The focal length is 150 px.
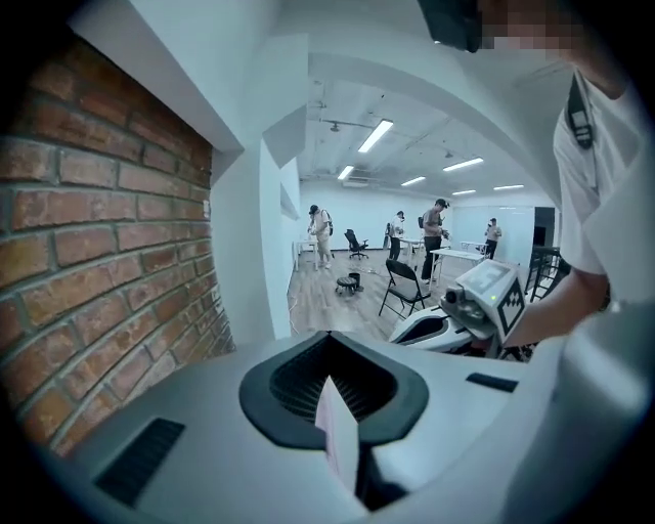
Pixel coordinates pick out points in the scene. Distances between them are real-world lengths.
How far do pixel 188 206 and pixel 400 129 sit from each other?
3.506m

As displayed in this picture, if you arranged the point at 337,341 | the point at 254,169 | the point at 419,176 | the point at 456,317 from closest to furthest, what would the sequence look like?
the point at 337,341
the point at 456,317
the point at 254,169
the point at 419,176

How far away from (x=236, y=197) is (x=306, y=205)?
15.541ft

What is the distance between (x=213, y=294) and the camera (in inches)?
18.75

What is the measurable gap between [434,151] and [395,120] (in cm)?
157.5

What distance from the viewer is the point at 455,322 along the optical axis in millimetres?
157

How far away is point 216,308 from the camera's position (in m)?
0.484

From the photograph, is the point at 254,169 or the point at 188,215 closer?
the point at 188,215

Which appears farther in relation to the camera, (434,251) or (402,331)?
(434,251)

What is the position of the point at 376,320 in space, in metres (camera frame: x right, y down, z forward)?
(0.596, 0.765, 1.752)

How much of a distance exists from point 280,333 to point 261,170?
0.720 m

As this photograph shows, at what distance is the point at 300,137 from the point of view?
0.635m

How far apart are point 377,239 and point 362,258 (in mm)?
1039

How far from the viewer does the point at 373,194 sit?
499.6 centimetres

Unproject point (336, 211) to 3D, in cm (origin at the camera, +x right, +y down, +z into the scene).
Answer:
(30.7, -156.5, 502.7)

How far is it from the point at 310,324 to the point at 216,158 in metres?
1.747

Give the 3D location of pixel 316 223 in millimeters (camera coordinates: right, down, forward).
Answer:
(-254, -856, 3764)

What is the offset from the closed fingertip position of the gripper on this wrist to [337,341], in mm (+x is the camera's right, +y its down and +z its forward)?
(-1, 1, -17)

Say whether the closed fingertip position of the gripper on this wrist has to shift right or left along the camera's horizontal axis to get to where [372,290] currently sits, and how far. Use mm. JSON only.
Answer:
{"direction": "right", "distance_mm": 773}

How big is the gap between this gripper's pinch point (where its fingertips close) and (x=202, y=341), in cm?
51.6

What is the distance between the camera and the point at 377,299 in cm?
225.4

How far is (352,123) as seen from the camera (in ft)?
7.250

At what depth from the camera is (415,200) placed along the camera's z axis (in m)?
5.068

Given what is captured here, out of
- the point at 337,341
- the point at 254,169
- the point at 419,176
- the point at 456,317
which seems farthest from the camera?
the point at 419,176

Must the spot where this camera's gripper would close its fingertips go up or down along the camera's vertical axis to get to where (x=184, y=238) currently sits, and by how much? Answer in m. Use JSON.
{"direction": "up", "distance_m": 0.107}

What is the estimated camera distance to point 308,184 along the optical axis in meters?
4.851

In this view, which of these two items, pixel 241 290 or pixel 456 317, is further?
pixel 241 290
